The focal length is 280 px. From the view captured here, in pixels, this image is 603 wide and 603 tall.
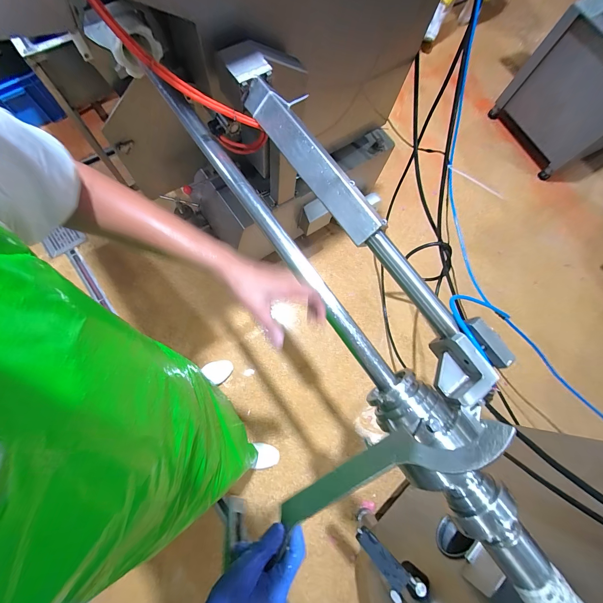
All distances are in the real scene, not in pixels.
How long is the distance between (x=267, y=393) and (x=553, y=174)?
2182 mm

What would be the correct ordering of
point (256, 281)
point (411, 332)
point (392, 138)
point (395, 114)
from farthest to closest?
point (395, 114)
point (411, 332)
point (392, 138)
point (256, 281)

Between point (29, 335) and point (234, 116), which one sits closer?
point (29, 335)

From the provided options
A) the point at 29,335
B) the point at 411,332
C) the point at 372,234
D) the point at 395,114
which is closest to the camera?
the point at 29,335

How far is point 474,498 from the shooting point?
0.402 meters

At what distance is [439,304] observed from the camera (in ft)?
1.626

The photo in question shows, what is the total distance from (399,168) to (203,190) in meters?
1.144

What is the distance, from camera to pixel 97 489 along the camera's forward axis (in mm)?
204

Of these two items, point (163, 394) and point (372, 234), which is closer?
point (163, 394)

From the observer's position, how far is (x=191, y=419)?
1.351ft

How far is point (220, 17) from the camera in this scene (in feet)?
1.826

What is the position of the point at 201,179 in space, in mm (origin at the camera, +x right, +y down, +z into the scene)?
(-388, -471, 1084)

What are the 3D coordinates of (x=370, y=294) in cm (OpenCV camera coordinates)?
(38.5, -4.0, 156.0)

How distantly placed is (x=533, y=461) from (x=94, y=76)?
5.789 ft

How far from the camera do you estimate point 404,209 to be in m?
1.696

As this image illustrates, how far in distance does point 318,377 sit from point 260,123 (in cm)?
113.9

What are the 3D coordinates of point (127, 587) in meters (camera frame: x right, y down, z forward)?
(-0.746, 1.226, 1.197)

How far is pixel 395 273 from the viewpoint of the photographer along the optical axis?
52.7cm

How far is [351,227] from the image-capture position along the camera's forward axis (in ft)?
1.690

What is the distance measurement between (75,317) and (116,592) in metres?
1.665

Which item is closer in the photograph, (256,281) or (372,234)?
(256,281)

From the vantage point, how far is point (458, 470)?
249 millimetres

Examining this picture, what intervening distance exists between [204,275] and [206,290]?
9.0cm
